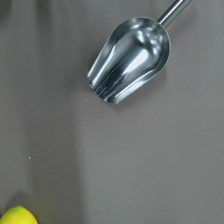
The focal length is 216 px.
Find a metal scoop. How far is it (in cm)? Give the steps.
Location: (130, 58)
Edges: (115, 29), (165, 62)
Apparent size = √((165 − 115)² + (62 − 29)²) = 60 px
Real size ≈ 9.6 cm
Distance = focal length × real size / apparent size = 216 × 9.6 / 60 = 34.6 cm
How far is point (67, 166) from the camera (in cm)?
37.9
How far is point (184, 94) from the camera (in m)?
0.37
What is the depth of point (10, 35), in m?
0.38
